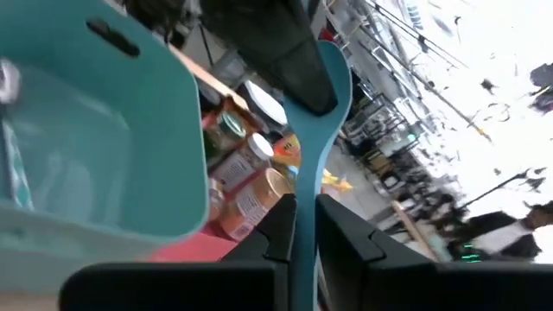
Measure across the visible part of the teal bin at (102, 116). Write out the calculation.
Real size: about 16.9 cm
Opposite edges: (19, 145), (202, 145)
Size in the image = 202 - 19 = 183 px
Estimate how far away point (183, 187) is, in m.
0.25
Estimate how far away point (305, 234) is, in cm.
9.6
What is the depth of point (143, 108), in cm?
37.0
